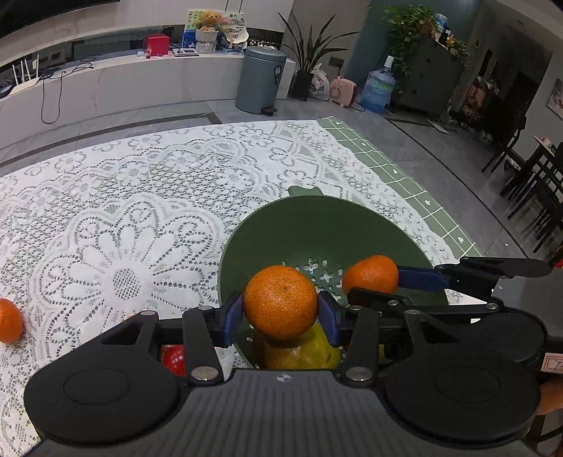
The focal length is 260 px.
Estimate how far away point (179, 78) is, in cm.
125.8
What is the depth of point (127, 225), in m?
0.267
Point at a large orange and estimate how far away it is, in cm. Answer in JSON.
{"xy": [280, 298], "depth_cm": 13.6}
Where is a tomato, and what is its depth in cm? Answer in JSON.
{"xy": [172, 359], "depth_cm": 17.1}
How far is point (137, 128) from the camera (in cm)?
113.2
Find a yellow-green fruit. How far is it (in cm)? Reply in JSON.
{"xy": [309, 351], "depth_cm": 15.8}
